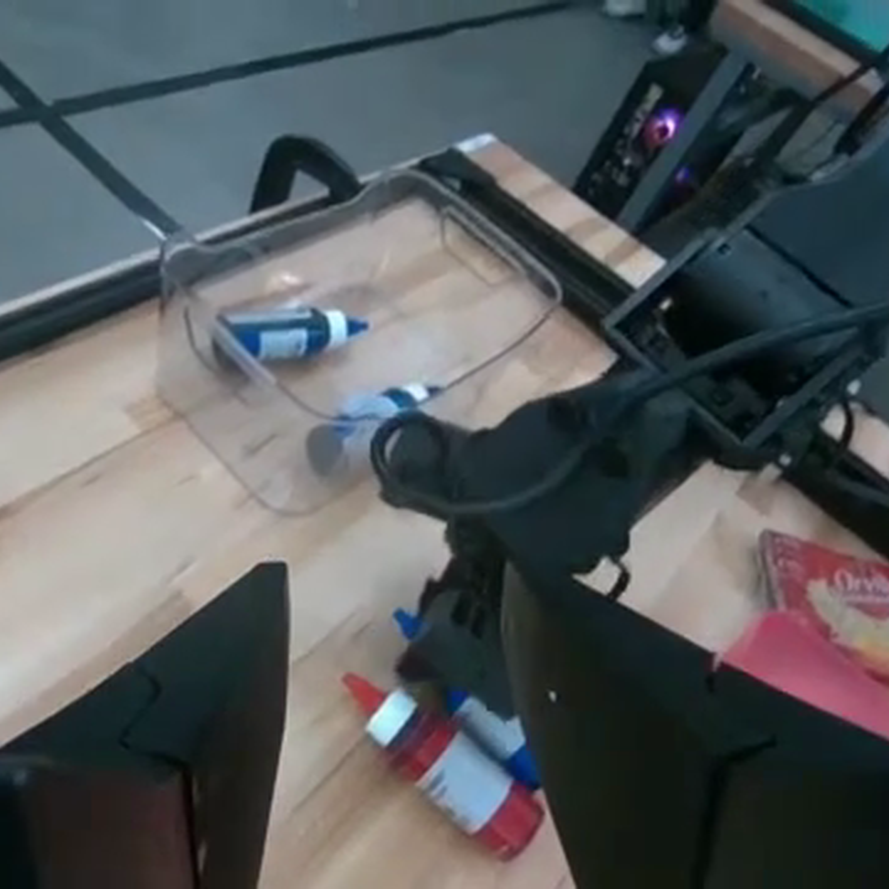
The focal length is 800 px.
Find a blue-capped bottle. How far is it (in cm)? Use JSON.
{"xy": [337, 440], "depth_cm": 50.2}
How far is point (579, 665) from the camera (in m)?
0.08
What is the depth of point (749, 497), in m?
0.66
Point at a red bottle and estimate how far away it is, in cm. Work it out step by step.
Pixel: (440, 761)
Endpoints: (345, 674), (530, 841)
Apparent size = √((530 - 345)² + (841 - 674)²) = 249 px
Actual size ≈ 12.3 cm
Depth = focal length · actual size / apparent size = 800 · 12.3 / 249 = 39.5 cm
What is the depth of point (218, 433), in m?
0.53
